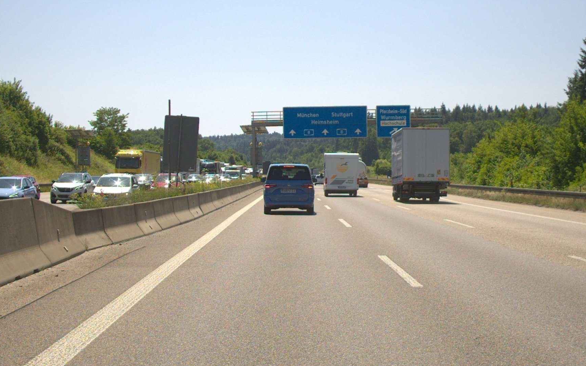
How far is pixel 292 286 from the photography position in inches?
629

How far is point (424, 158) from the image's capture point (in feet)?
200

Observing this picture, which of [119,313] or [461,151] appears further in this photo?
[461,151]

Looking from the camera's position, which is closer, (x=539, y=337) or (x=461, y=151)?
(x=539, y=337)

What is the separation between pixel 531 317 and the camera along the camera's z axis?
12.7m

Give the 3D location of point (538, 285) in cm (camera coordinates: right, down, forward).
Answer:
(344, 143, 1636)

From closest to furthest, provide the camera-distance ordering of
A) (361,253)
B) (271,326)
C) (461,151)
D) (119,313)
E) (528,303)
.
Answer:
(271,326) < (119,313) < (528,303) < (361,253) < (461,151)

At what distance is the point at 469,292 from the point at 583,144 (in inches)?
2221

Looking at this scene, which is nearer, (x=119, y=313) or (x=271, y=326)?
(x=271, y=326)

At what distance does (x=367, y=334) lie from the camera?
36.8 feet

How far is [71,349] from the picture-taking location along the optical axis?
10.2 metres

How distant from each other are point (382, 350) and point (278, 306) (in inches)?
134

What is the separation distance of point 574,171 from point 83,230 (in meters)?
53.9

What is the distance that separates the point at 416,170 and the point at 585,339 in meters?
50.3

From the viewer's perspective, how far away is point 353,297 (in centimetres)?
1457

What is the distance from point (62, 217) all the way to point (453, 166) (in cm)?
4262

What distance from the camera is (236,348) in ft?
33.5

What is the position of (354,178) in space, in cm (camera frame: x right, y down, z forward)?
(415, -28, 7825)

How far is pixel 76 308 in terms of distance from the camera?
521 inches

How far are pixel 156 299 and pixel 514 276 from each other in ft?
20.1

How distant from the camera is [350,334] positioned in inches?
442

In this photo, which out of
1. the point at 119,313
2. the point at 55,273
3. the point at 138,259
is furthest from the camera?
the point at 138,259

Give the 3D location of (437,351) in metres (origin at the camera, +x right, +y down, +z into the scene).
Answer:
(1.27, 1.47, 10.28)
